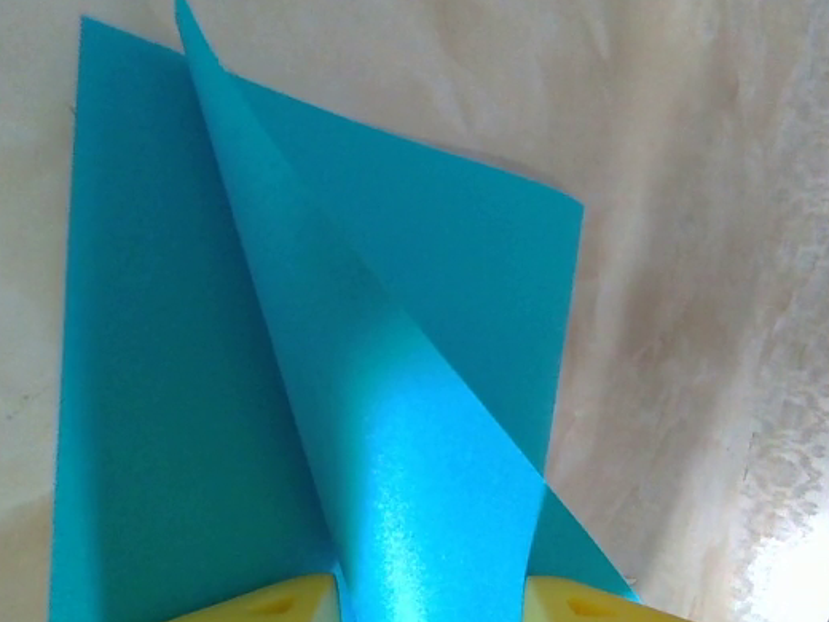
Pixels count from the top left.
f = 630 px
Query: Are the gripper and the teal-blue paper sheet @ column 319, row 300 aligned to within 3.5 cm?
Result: No
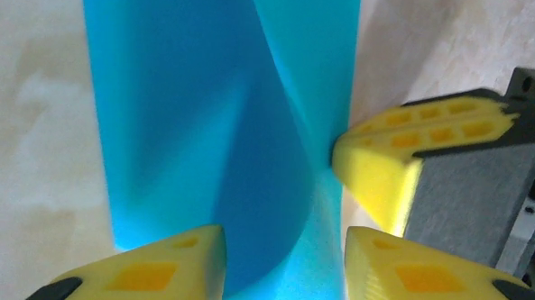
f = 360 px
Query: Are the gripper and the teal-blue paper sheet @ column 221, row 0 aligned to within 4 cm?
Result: No
